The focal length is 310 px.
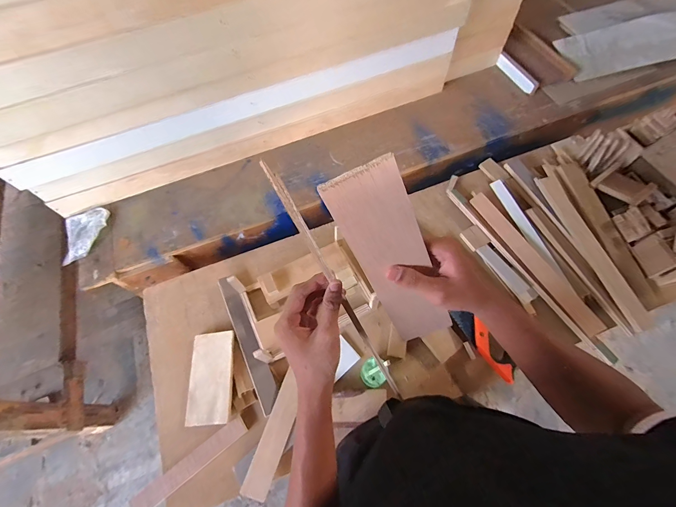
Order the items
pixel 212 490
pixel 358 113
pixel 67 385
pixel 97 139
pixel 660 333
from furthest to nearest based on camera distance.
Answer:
pixel 660 333 > pixel 67 385 > pixel 358 113 > pixel 97 139 > pixel 212 490

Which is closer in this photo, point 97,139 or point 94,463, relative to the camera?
point 97,139

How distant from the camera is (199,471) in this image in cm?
62.8

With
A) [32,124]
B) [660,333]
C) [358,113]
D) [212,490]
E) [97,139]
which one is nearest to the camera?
[212,490]

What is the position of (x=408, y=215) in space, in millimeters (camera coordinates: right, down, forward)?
(69, -37, 306)

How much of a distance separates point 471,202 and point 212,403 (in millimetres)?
823

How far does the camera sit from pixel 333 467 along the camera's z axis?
36.1 cm

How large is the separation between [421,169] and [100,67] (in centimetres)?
84.5

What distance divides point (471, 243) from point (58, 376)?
1638mm

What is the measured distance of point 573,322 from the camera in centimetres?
71.4

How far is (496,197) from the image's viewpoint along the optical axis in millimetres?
847

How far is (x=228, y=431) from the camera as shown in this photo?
65.5 cm

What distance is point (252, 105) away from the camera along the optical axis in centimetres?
85.7

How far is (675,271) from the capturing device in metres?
0.72

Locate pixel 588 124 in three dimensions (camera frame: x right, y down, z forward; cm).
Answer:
(87.2, -44.7, 108.8)

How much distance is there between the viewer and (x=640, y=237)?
0.77 m

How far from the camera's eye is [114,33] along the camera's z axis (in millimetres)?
610

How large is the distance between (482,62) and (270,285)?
1080mm

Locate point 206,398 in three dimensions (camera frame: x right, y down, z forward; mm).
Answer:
(-291, 319, 690)

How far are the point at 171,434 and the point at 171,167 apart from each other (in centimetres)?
70.8

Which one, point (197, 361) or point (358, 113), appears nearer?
point (197, 361)

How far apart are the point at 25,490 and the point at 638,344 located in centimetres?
266.0

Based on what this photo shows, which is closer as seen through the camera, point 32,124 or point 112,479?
point 32,124
